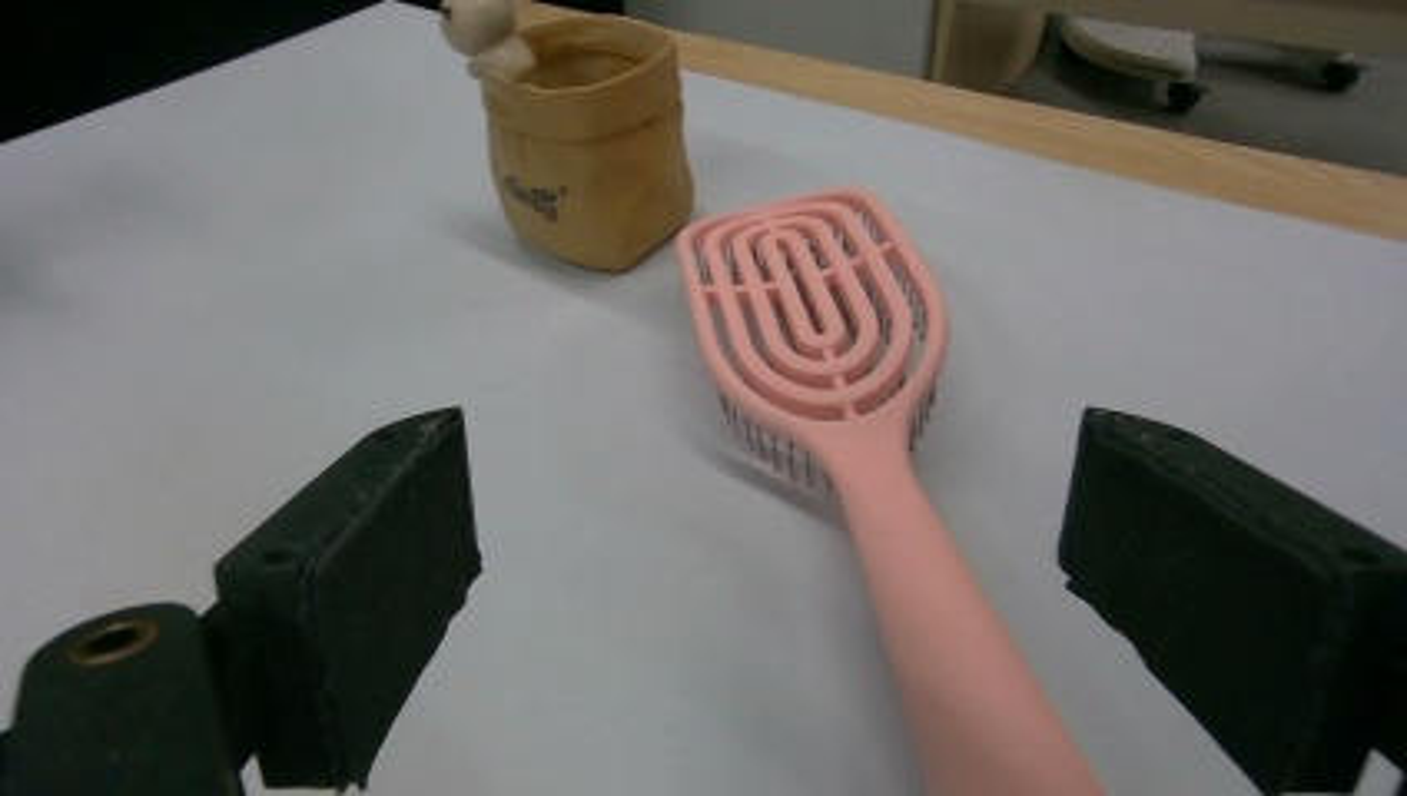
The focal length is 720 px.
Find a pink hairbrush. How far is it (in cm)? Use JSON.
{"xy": [808, 280], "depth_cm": 22.6}
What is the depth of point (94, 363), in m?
0.286
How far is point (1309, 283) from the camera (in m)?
0.255
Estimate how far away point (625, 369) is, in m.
0.255
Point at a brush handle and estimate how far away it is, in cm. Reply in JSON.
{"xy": [993, 741], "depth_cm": 13.0}
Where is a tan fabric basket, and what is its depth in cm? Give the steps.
Location: (592, 180)
Edge pixels: (493, 157), (681, 134)
Span in pixels = sqrt((681 - 493)^2 + (157 - 134)^2) = 189 px
Physical span: about 7.4 cm
Distance from the camera = focal length * physical span / span in pixels = 720 * 7.4 / 189 = 28.2 cm
